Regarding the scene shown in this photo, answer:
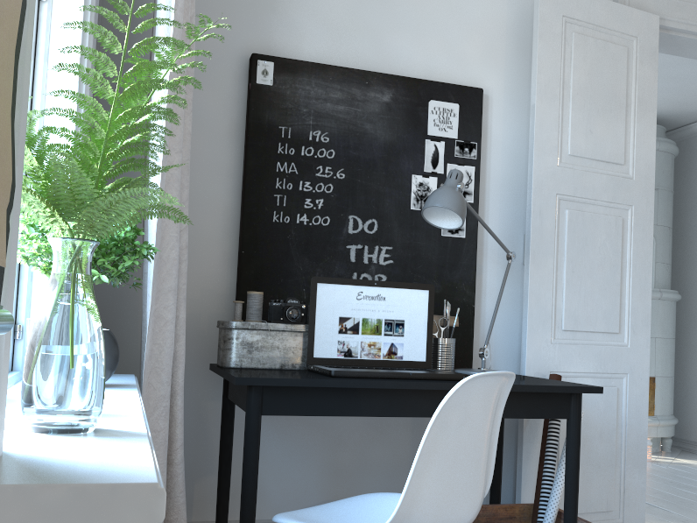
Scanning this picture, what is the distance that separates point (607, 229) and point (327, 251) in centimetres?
120

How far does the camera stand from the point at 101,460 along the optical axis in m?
0.83

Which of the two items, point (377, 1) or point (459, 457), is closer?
point (459, 457)

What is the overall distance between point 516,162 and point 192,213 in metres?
1.36

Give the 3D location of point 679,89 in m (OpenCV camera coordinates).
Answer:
(2.49, -1.29, 5.81)

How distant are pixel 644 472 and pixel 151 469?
294 centimetres

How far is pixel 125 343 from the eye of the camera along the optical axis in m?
2.78

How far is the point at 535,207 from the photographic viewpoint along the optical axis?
308 cm

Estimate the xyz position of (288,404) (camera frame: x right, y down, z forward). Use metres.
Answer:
(-0.17, 0.40, 2.19)

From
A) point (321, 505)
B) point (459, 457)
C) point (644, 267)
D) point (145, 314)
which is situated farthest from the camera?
point (644, 267)

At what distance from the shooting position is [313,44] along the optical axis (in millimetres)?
3049

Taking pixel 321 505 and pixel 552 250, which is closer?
pixel 321 505

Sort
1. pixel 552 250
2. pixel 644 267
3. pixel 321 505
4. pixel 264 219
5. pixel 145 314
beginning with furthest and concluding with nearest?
pixel 644 267 > pixel 552 250 > pixel 264 219 > pixel 145 314 > pixel 321 505

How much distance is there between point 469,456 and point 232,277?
140 cm

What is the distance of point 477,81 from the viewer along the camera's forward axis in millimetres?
3237

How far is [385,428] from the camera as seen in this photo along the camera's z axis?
3.02m

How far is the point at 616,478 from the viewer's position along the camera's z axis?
3193 mm

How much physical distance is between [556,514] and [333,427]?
2.88ft

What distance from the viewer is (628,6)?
3349mm

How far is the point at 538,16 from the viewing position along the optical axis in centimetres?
314

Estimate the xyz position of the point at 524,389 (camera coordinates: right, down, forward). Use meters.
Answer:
(0.54, 0.39, 2.34)

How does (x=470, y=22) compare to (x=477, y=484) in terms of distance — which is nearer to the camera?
(x=477, y=484)

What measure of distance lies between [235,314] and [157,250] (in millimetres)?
884
